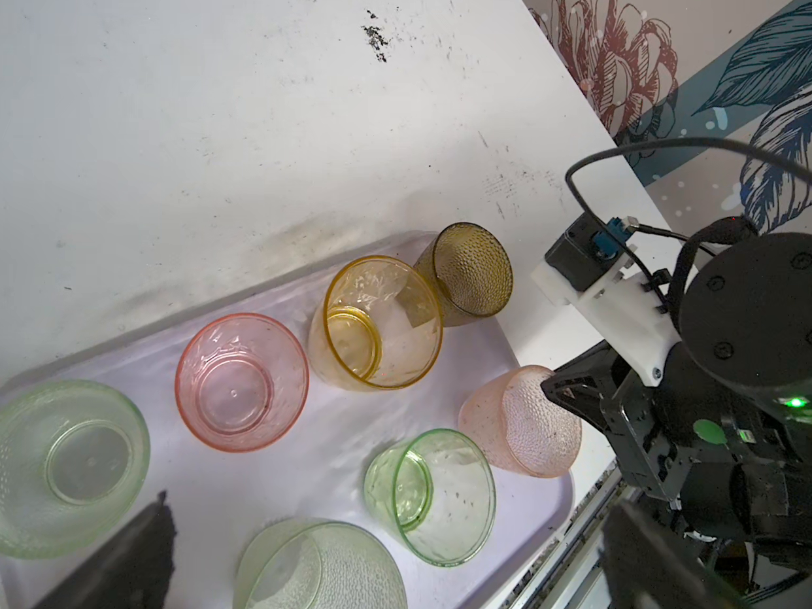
(1) Along the line the hand is pointing, how far ahead of the fingertips does the tray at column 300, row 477 lie?
A: 68.8 cm
B: 33.4 cm
C: 16.2 cm
D: 7.9 cm
Solution: C
(2) how far is the tray off the gripper centerline, left or right?
A: 6.0 cm right
B: 6.0 cm left
Solution: B
